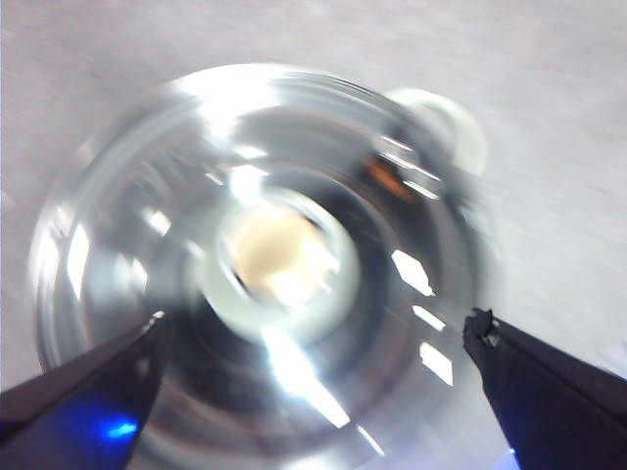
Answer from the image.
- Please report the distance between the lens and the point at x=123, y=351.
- Maybe 0.086 m.
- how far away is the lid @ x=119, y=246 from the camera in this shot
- Looks like 0.261 m.
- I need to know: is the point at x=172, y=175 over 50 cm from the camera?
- No
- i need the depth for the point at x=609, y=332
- The camera is 0.394 m from the point at x=609, y=332.
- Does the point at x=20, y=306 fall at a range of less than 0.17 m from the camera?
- No
